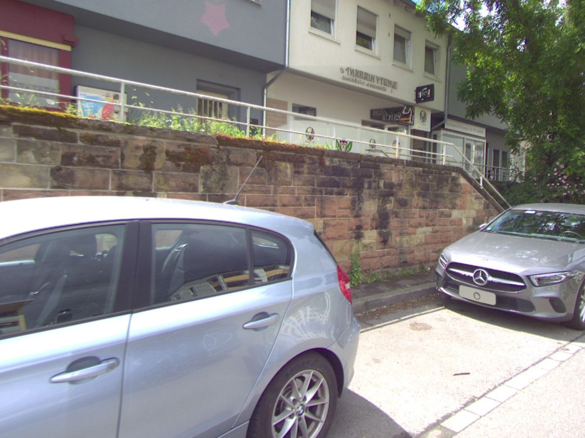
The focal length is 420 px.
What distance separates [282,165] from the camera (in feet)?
17.5

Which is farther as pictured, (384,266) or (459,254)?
(384,266)

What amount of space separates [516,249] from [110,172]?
15.8 ft

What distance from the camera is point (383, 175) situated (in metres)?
6.66

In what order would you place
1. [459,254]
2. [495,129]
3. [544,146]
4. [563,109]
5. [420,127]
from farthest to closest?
1. [495,129]
2. [420,127]
3. [544,146]
4. [563,109]
5. [459,254]

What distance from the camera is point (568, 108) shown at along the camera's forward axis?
11.7 meters

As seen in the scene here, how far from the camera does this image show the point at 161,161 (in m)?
4.29

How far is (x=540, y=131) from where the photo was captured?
12.8 metres

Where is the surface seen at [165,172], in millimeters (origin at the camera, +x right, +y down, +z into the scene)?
(-1325, -470, 4368)

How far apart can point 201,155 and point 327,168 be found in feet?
6.37

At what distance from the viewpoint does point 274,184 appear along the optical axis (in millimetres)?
5319

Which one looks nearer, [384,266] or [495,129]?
[384,266]

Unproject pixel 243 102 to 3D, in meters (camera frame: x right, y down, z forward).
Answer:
(-0.60, -1.38, 5.12)

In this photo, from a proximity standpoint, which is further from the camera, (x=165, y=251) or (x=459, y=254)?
(x=459, y=254)

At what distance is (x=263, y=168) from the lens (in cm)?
514

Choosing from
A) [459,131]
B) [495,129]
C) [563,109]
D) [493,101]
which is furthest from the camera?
[495,129]

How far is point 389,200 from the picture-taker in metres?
6.81

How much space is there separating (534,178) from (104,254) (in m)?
13.6

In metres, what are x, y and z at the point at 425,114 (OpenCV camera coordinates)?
(5.02, -3.78, 15.78)

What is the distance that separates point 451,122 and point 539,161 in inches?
190

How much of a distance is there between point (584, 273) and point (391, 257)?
267 cm

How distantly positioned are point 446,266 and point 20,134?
5.16 metres

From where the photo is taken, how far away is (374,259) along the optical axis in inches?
261
